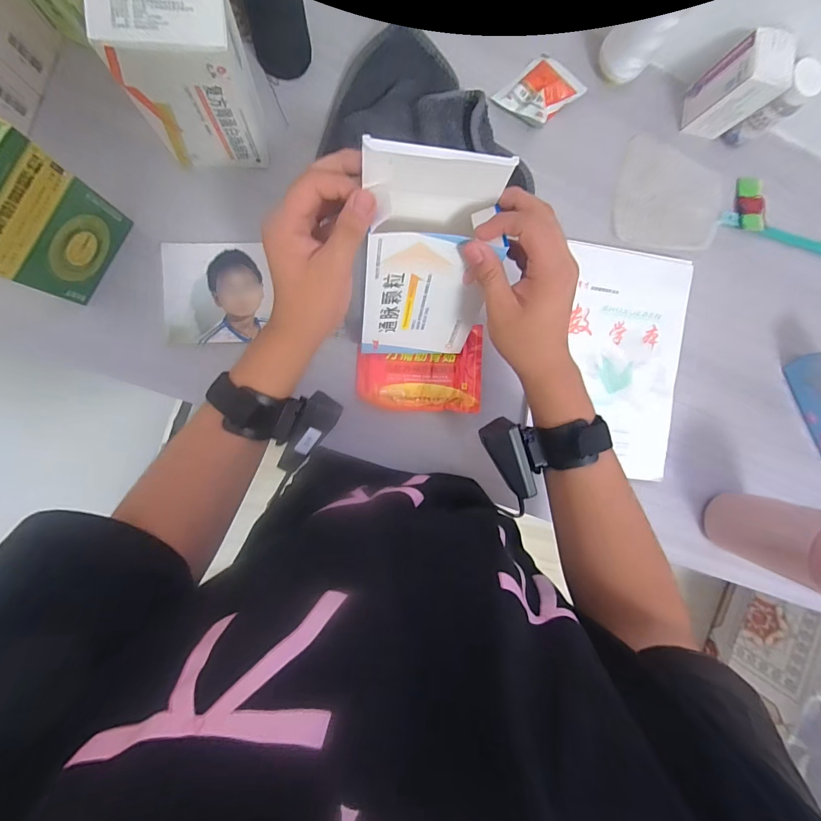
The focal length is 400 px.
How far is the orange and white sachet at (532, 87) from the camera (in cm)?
44.3
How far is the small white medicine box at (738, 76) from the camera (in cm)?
43.6
